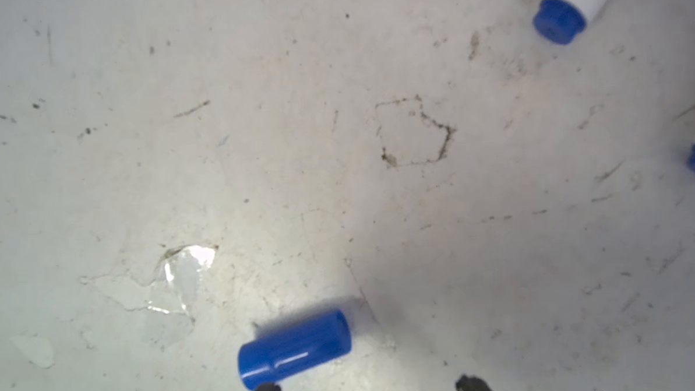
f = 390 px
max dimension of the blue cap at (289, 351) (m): 0.036
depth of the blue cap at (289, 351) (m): 0.121
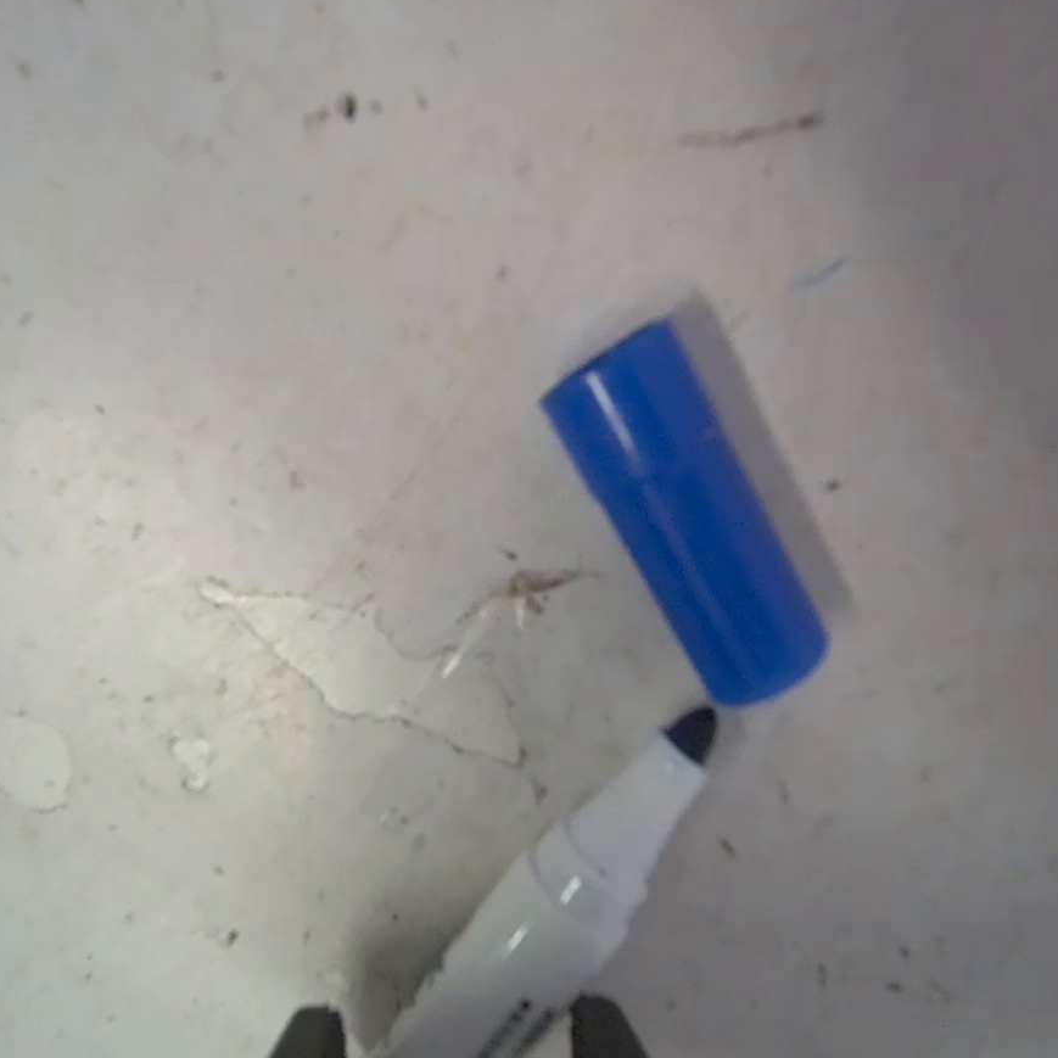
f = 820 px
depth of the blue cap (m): 0.073
